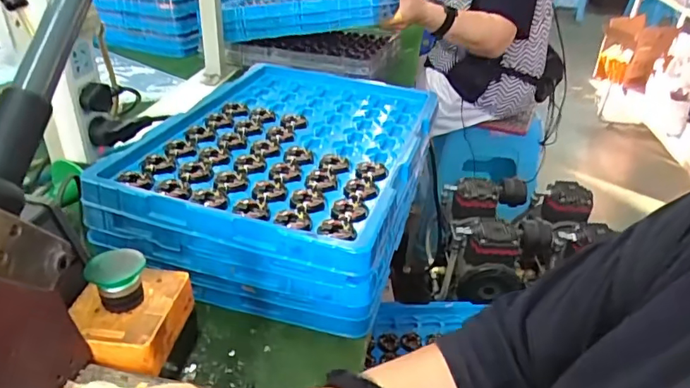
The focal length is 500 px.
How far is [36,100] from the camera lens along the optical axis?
183 mm

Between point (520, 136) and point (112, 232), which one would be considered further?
point (520, 136)

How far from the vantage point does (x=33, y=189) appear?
0.589m

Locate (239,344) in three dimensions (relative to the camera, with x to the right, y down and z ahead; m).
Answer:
(-0.088, 0.125, 0.415)

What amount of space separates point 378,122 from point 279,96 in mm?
145

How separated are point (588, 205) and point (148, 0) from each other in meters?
1.024

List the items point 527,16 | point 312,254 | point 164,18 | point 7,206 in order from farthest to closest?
point 527,16, point 164,18, point 312,254, point 7,206

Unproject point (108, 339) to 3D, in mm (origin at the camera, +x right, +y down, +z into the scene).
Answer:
(-160, 98, 337)

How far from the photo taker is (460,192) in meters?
1.035

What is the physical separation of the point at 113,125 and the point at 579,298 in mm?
514

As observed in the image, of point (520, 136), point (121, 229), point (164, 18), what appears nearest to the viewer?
point (121, 229)

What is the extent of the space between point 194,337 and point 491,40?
106.2 cm

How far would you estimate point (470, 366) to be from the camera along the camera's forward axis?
335mm

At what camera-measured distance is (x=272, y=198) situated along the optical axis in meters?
0.455

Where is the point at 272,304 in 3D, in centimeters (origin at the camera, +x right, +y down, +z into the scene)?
(-6.3, 9.7, 43.4)

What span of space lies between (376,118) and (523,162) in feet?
3.515

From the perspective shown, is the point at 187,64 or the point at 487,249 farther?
the point at 187,64

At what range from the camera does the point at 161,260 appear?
0.445 m

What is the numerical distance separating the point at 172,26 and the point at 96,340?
88.8 centimetres

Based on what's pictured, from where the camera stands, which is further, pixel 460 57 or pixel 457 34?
pixel 460 57

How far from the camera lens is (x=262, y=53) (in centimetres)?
102.2

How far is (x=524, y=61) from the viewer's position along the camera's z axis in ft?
4.555

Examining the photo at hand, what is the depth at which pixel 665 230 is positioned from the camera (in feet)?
0.842
